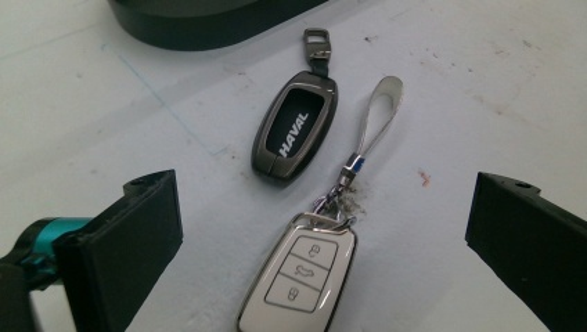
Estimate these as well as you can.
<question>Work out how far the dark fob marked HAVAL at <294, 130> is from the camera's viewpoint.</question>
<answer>18.9 centimetres</answer>
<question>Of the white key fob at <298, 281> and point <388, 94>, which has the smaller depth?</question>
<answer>The white key fob at <298, 281></answer>
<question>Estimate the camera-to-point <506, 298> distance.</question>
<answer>15.8 centimetres</answer>
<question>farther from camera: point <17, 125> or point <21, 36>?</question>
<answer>Point <21, 36></answer>
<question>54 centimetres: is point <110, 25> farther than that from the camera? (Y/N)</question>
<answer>N</answer>
